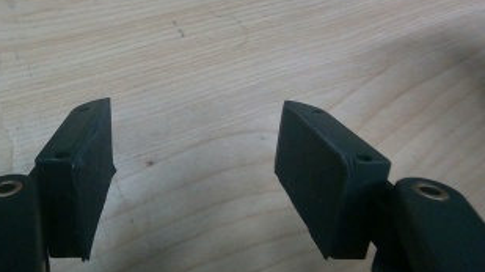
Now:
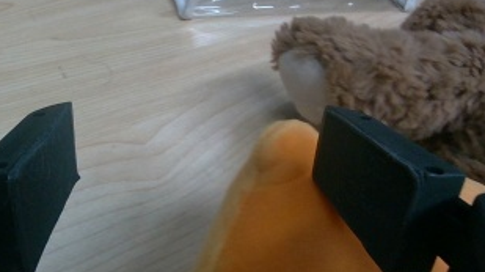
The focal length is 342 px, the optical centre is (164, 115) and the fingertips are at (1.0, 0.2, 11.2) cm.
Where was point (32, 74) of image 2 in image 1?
[139, 31]
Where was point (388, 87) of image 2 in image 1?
out of view
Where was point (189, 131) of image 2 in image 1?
[368, 118]
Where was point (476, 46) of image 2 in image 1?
out of view
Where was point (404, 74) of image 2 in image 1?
out of view
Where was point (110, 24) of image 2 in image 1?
out of view
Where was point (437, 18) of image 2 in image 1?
out of view
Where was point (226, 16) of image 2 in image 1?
out of view
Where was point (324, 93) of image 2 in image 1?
out of view
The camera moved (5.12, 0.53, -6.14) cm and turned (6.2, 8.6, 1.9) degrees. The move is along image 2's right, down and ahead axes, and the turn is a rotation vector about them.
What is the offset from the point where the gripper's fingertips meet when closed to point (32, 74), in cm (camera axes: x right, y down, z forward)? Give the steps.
Same point in image 1: (139, 31)
Lens distortion: small
Corrected for the turn = (139, 31) rotated by (-6.2, -8.6, -1.9) degrees = (85, 70)
Parallax in x = 85 - 32 = 53 px
Pixels from centre = 85 - 164 = -79 px
Depth = (focal length × move right - pixels from centre × move ahead) / parallax = (342 × 5.12 - (-79) × (-6.14)) / 53 = (1751.04 - 485.06) / 53 = 1265.98 / 53 = 23.9 cm
Right of the camera = (x - centre x) × depth / focal length = (32 - 164) × 23.9 / 342 = -9.2 cm
Down from the camera = (y - centre y) × depth / focal length = (74 - 115) × 23.9 / 342 = -2.9 cm
From the fingertips = (right, down, depth) - fingertips = (-9.2, -2.9, 23.9) - (1.0, 0.2, 11.2) = (-10.2, -3.1, 12.7) cm
Between the fingers? no
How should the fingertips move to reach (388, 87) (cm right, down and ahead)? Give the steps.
Same point in image 1: out of view, so can't triangulate
Depth by eye ≈ 16.6 cm
Right of the camera = (x - centre x) × depth / focal length = (388 - 164) × 16.6 / 342 = 10.9 cm
Down from the camera = (y - centre y) × depth / focal length = (87 - 115) × 16.6 / 342 = -1.4 cm
From the fingertips = (right, down, depth) - fingertips = (10.9, -1.4, 16.6) - (1.0, 0.2, 11.2) = (9.9, -1.6, 5.4) cm
Between the fingers? no
